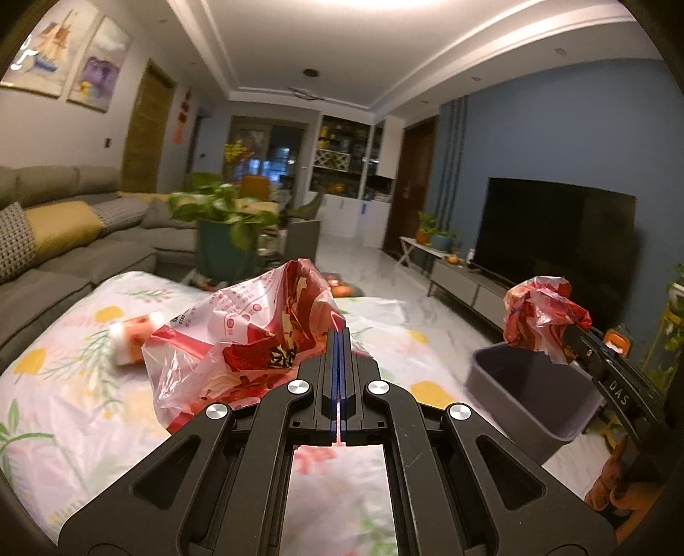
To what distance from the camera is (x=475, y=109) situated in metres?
2.235

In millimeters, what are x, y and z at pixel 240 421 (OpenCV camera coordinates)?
(-31, 47, 69)

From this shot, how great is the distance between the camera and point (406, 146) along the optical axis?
4.030 m

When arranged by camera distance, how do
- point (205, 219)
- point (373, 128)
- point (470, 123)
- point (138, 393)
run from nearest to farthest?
point (138, 393)
point (205, 219)
point (470, 123)
point (373, 128)

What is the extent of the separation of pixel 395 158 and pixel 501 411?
4611 mm

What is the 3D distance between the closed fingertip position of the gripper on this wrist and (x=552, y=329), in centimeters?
18.3

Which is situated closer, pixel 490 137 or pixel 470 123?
pixel 490 137

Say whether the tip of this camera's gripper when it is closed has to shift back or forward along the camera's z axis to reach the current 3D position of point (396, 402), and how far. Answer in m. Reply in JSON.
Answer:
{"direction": "back", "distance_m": 0.059}

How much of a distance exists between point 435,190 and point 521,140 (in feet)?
4.927

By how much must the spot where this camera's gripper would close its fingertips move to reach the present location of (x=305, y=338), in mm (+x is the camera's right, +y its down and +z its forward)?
(-18, -1, 2)

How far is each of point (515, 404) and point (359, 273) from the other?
8.724 feet

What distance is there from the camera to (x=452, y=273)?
82.47 inches

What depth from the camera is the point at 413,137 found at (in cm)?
378.7

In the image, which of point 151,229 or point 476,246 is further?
point 476,246

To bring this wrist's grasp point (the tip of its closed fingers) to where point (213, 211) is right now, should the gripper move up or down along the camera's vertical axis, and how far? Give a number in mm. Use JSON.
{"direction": "up", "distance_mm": 176}

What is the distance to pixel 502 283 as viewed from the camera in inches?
70.86

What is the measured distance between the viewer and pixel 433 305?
2226 mm

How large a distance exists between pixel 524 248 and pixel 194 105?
15.599ft

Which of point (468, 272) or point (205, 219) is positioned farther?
point (468, 272)

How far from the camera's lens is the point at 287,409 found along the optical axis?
6.8 centimetres

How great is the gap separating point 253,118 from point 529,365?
5345mm

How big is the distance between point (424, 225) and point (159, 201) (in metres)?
2.752

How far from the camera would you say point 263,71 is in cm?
299.5

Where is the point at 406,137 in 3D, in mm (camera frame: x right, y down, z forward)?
(1167, -2400, 4037)

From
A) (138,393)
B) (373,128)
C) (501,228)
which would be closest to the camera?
(138,393)

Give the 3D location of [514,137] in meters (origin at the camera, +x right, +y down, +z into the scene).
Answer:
(1.595, -1.241, 1.738)

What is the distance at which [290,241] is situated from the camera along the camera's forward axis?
6.886ft
